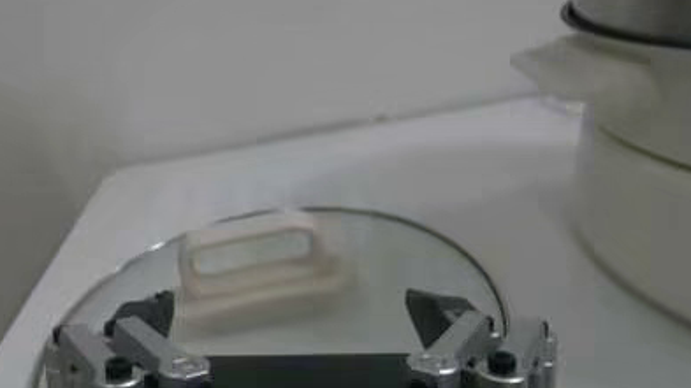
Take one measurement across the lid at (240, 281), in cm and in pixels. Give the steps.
True span ≈ 27.3 cm
Edges: (98, 284), (489, 278)
Span in the image = √((489 − 98)² + (284 − 278)²) = 391 px
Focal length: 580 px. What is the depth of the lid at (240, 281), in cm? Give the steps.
Distance from the camera = focal length × true span ÷ span in the image = 580 × 27.3 ÷ 391 = 40.5 cm
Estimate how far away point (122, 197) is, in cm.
58.5
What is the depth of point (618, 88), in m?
0.267
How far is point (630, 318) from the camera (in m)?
0.304
